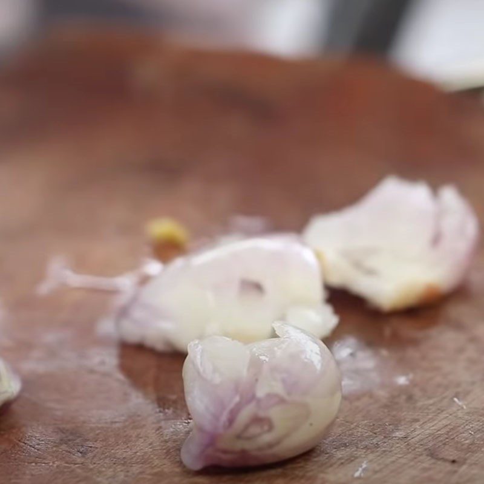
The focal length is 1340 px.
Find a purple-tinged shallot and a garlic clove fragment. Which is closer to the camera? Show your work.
Purple-tinged shallot: at (258, 398), depth ≈ 16.4 cm
Garlic clove fragment: at (229, 294), depth ≈ 19.2 cm
Compare the depths: 16.4 < 19.2
Closer to the camera: purple-tinged shallot
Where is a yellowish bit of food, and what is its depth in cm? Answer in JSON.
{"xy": [167, 238], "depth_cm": 22.3}
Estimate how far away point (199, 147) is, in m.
0.255
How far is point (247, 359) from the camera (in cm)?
16.6
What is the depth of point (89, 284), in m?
0.214
